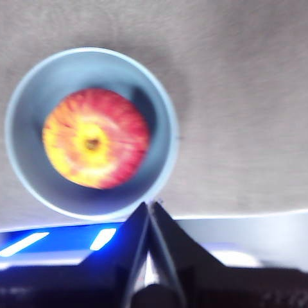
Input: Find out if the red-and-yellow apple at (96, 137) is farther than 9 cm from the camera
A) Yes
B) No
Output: A) Yes
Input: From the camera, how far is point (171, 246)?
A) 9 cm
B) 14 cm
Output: A) 9 cm
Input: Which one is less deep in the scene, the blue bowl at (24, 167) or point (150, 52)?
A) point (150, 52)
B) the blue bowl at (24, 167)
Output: B) the blue bowl at (24, 167)
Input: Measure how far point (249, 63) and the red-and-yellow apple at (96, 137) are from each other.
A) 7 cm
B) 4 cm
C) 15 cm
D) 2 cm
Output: C) 15 cm
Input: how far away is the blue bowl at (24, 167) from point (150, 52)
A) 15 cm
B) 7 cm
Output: A) 15 cm
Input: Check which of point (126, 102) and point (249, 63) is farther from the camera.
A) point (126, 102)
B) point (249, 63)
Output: B) point (249, 63)
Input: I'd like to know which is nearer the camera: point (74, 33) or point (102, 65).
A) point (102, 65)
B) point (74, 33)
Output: A) point (102, 65)
